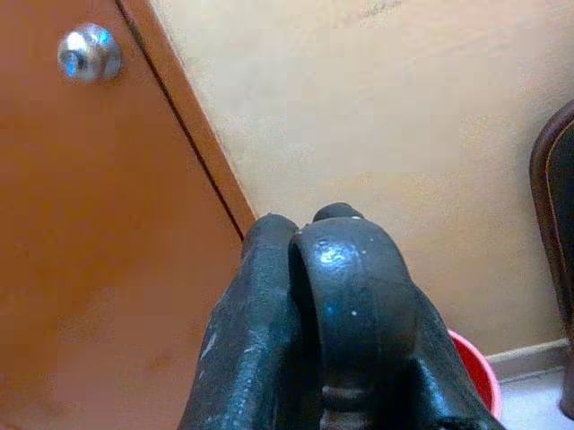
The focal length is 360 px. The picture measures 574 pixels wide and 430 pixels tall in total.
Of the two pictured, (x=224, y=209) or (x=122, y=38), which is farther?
(x=224, y=209)

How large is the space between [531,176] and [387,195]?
20.1 cm

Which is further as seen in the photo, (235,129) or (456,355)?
(235,129)

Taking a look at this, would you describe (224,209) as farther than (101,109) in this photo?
Yes

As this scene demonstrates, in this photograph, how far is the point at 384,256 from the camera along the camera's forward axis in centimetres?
6.1

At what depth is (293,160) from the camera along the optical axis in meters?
0.537

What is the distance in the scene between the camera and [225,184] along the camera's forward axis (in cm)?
55.4

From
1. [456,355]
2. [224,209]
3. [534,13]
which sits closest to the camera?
[456,355]

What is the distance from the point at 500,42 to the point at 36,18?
55.3 centimetres

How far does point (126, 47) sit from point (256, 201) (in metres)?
0.271

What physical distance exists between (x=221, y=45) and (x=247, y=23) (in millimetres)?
42

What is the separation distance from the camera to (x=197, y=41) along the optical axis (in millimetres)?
452

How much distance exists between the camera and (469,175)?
0.545m

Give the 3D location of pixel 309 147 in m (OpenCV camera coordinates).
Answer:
(0.032, -0.089, 0.526)

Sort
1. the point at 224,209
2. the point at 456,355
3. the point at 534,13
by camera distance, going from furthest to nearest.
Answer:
1. the point at 224,209
2. the point at 534,13
3. the point at 456,355

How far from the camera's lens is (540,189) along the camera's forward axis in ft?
1.671

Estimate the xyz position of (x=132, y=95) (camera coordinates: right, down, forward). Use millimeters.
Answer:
(-203, -148, 475)

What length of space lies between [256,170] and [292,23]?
20.5cm

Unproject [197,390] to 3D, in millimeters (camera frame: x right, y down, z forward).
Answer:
(-14, 27, 55)

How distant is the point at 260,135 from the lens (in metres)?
0.518

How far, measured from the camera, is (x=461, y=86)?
480 millimetres

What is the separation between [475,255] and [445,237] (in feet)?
0.234

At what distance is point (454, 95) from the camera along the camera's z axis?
1.594 ft
